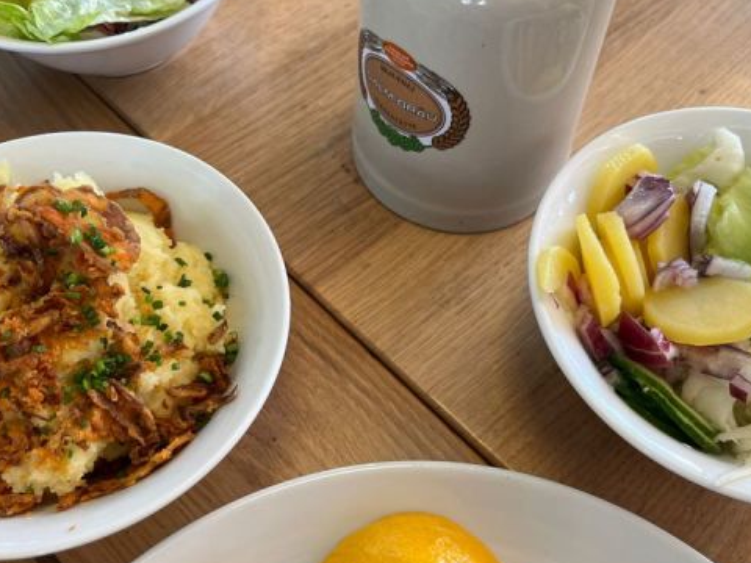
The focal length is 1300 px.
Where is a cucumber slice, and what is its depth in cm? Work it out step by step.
Position in the image: (665, 405)
Edge pixels: (610, 357), (720, 452)
Apparent size = √((720 - 610)² + (452 - 357)²) = 145 px
True size ≈ 5.0 cm
Depth = focal length × true size / apparent size = 1300 × 5.0 / 145 = 44.8 cm
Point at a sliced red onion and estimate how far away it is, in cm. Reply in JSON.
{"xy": [723, 362], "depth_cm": 45.7}
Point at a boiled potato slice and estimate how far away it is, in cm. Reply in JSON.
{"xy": [709, 311], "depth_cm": 45.9}
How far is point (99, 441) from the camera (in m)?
0.441
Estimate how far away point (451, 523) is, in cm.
44.5
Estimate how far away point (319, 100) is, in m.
0.577
